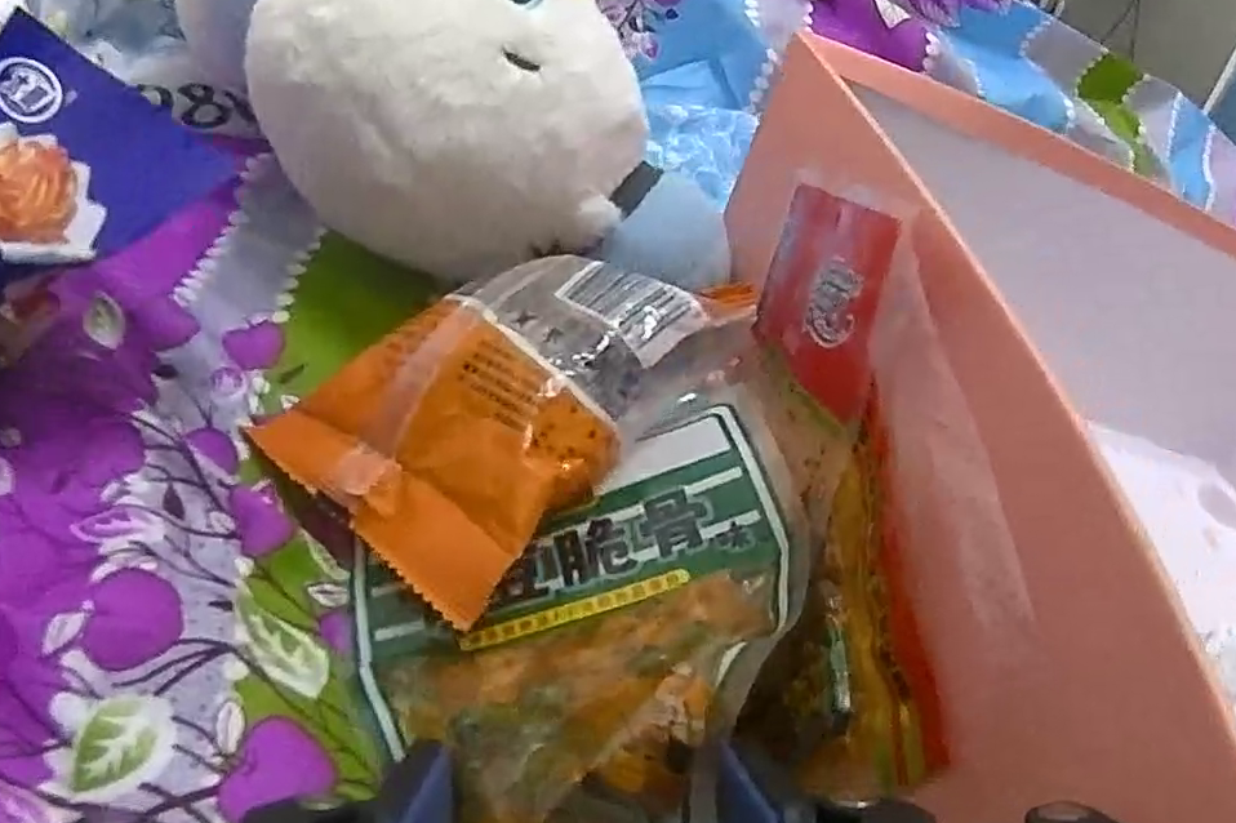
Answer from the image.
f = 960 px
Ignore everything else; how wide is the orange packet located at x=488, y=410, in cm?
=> 8.8 centimetres
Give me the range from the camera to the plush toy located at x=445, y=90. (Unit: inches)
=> 9.3 inches
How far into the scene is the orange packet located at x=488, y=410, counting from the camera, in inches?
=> 8.5 inches
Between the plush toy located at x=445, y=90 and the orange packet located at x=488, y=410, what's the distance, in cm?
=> 9.4 centimetres
